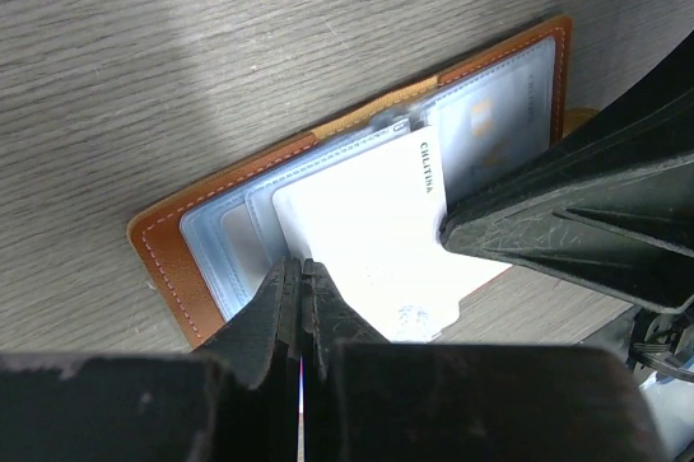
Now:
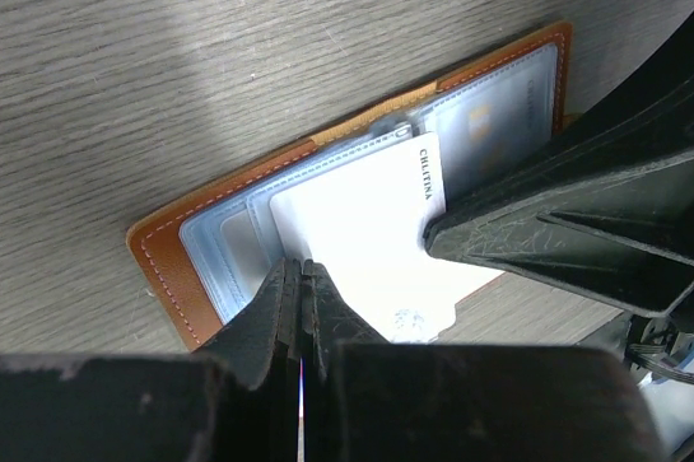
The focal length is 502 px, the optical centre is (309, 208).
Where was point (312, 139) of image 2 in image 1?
[313, 132]
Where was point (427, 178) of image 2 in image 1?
[428, 172]
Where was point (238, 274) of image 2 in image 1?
[239, 268]
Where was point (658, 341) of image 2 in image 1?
[663, 340]
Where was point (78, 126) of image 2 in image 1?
[79, 117]
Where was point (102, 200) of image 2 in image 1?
[103, 192]
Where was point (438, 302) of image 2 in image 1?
[443, 297]
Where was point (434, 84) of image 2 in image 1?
[435, 78]
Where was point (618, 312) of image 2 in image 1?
[622, 310]
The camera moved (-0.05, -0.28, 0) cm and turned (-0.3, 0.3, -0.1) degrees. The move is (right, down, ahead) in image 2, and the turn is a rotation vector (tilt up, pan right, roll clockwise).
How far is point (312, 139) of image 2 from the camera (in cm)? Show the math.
Same point in image 1: (313, 132)
Lens distortion: small
With the camera's turn undone = (313, 132) rotated by (0.3, -0.3, 0.1) degrees = (311, 129)
Disparity in y = 129 - 139 = -10 px
Pixels from centre = 129 - 208 = -79 px
Depth = (focal length × move down - pixels from centre × move ahead) / disparity = (502 × (-0.28) - (-79) × 0) / (-10) = (-140.56 - 0) / (-10) = -140.56 / (-10) = 14.1 cm
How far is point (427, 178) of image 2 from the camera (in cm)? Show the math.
Same point in image 1: (428, 172)
Lens distortion: small
With the camera's turn undone = (428, 172) rotated by (0.3, -0.3, 0.1) degrees = (425, 170)
Disparity in y = 170 - 178 = -8 px, too small to triangulate
Estimated depth ≈ 16.0 cm
